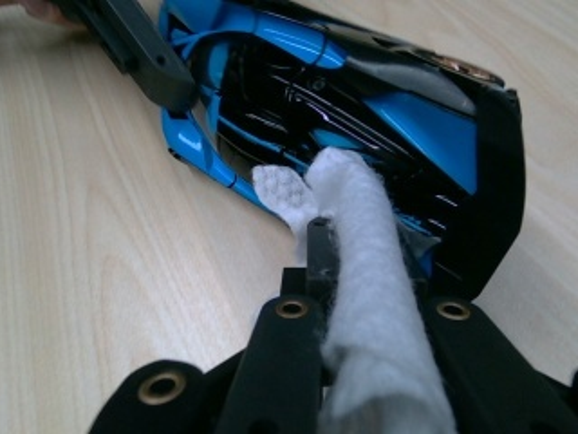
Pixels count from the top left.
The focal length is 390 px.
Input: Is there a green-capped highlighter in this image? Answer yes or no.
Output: no
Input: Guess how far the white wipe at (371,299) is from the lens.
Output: 2.6 inches
